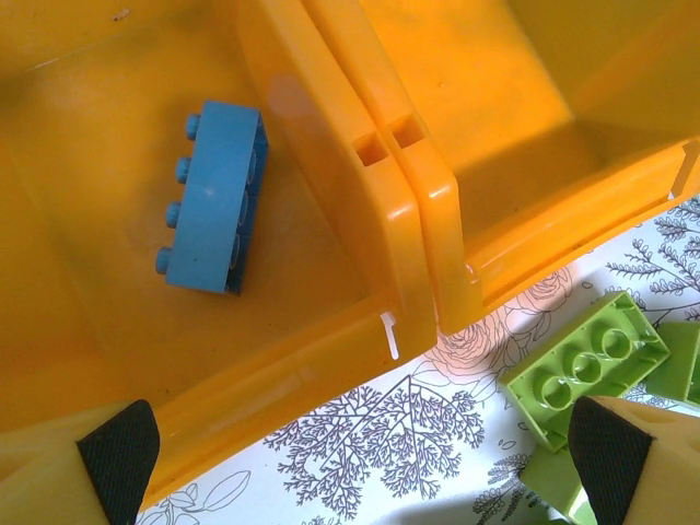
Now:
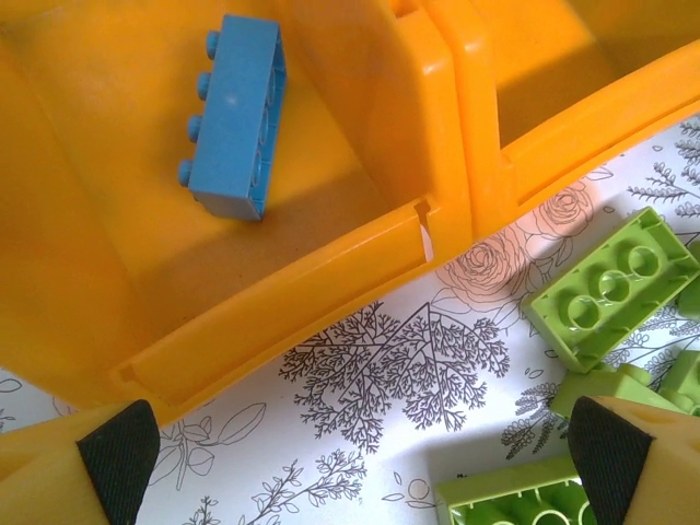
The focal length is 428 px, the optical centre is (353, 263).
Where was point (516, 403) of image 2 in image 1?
[489, 472]
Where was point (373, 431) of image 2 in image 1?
[352, 499]
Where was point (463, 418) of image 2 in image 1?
[437, 487]
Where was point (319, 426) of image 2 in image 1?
[301, 493]
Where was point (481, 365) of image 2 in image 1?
[457, 436]
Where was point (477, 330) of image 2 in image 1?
[455, 403]
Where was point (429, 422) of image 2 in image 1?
[405, 491]
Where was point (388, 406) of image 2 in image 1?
[367, 475]
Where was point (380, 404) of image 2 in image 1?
[359, 472]
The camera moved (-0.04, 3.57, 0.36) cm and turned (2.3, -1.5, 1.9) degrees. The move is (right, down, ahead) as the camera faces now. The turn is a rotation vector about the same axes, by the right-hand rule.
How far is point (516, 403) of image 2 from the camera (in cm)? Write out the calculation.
Match in image 1: (489, 472)
Lens distortion: small
With the camera's turn undone = (489, 472) rotated by (-2.3, 1.5, -1.9) degrees = (512, 491)
Parallax in y = 491 - 403 = 88 px
Pixels from centre = 491 - 263 = 228 px
Depth = (focal length · move down - pixels from centre · move ahead) / parallax = (428 · 3.57 - 228 · 0.36) / 88 = (1527.96 - 82.08) / 88 = 1445.88 / 88 = 16.4 cm
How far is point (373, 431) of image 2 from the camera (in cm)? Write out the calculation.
Match in image 1: (352, 499)
Lens distortion: small
With the camera's turn undone = (352, 499) rotated by (-2.3, 1.5, -1.9) degrees = (372, 522)
Parallax in y = 522 - 431 = 91 px
Pixels from centre = 522 - 263 = 259 px
Depth = (focal length · move down - pixels from centre · move ahead) / parallax = (428 · 3.57 - 259 · 0.36) / 91 = (1527.96 - 93.24) / 91 = 1434.72 / 91 = 15.8 cm
